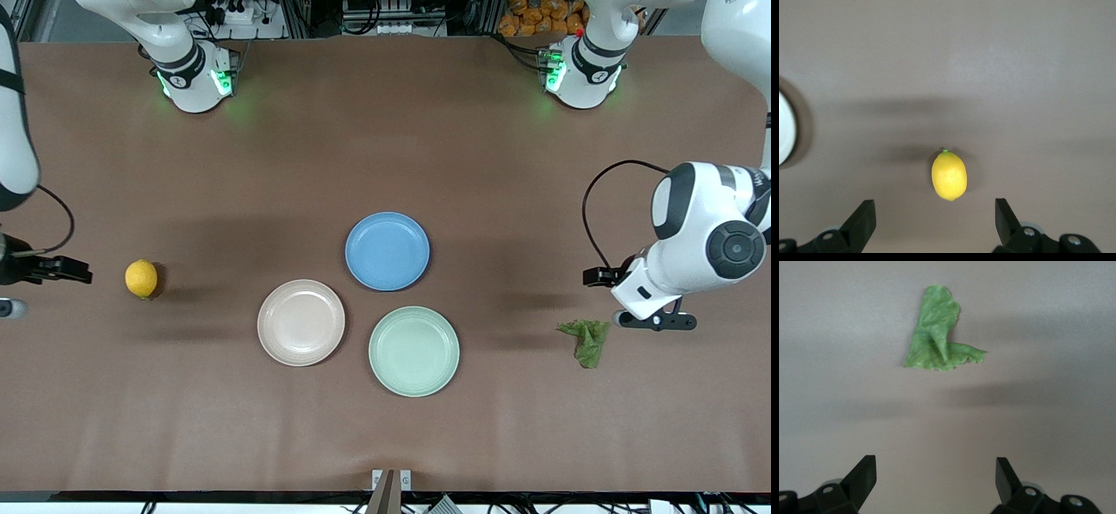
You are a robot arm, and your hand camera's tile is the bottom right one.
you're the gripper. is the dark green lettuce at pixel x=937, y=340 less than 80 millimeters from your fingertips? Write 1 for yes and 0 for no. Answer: 0
